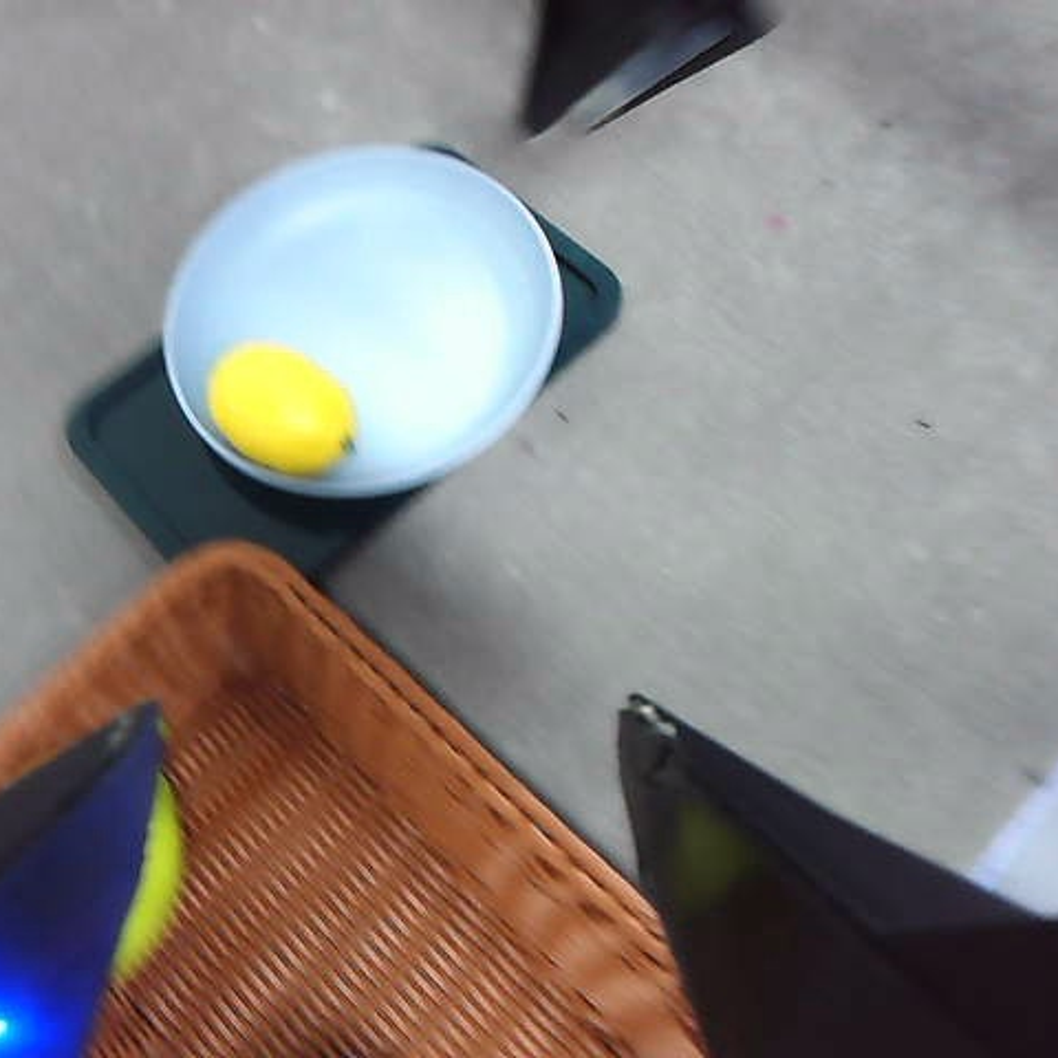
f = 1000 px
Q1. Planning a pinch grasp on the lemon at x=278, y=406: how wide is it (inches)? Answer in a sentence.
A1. A gripper closing on the lemon at x=278, y=406 needs an opening of about 3.0 inches.

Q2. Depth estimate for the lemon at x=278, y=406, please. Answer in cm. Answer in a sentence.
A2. The camera is separated from the lemon at x=278, y=406 by 46.1 centimeters.

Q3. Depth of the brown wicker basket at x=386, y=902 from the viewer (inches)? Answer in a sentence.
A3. From the lens, the brown wicker basket at x=386, y=902 is about 15.9 inches away.

